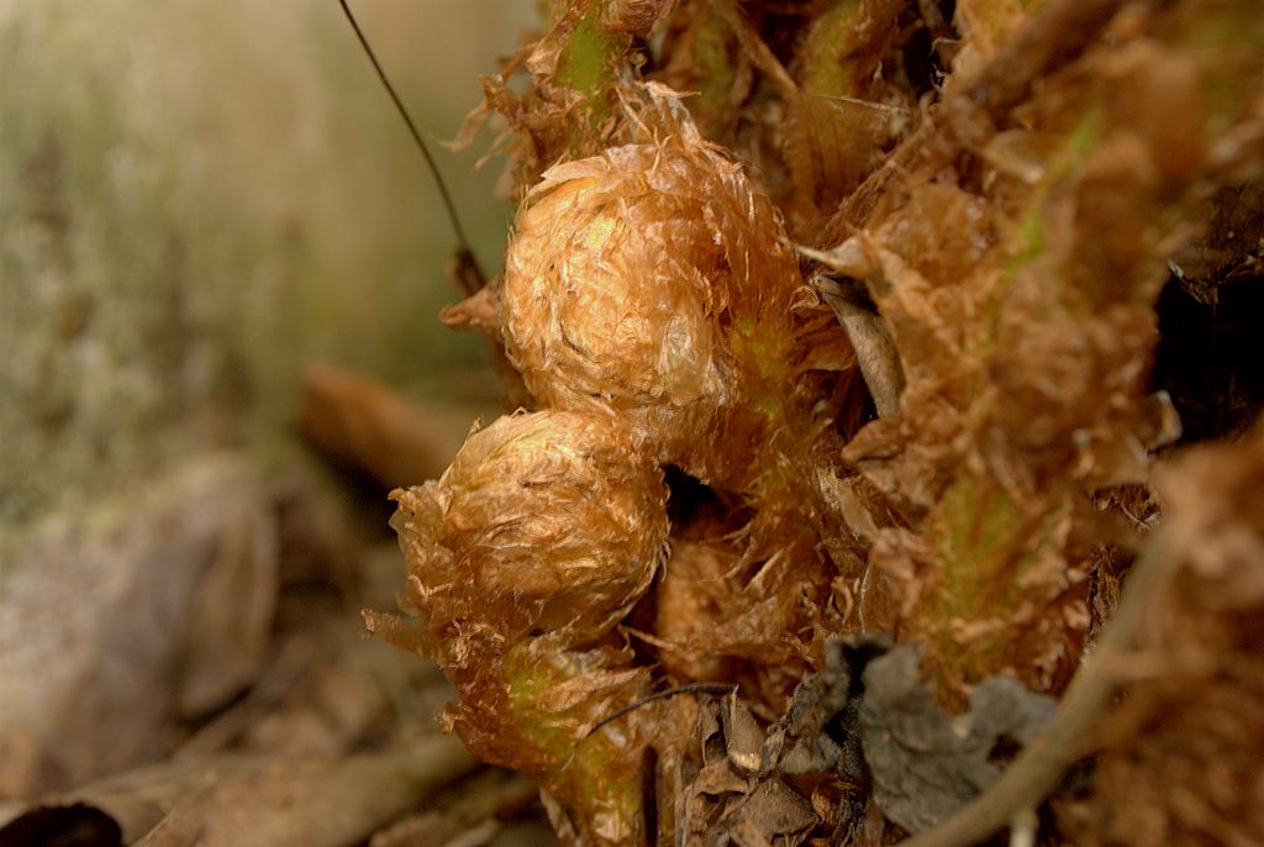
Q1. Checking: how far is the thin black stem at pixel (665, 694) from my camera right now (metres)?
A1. 0.112 m.

